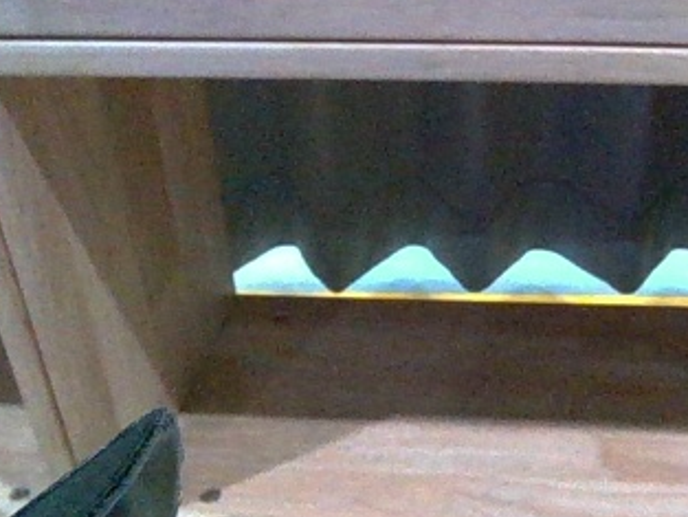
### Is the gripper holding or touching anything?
The visible part of the gripper doesn't appear to be holding anything.

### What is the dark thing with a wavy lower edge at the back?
A dark, curtain-like cloth

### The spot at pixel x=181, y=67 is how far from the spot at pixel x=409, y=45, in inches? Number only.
4.1

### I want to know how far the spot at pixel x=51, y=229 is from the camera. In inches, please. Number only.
19.6

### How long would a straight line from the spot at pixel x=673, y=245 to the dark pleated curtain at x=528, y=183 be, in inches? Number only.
5.8

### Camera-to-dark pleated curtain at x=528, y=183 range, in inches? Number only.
31.5

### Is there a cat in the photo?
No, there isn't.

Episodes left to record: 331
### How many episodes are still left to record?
There are 331 episodes left to record.

